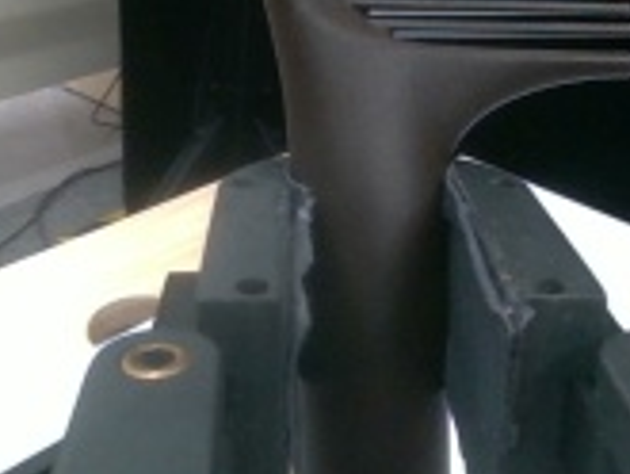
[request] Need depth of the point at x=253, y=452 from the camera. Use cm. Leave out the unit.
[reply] 7.9
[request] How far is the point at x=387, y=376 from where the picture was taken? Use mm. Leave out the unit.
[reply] 96
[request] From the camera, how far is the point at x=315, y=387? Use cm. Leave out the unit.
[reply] 9.7
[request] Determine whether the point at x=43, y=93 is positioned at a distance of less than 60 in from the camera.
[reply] nope
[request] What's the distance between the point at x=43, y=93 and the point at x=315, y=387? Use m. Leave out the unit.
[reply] 2.137
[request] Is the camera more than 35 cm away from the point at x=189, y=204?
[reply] yep
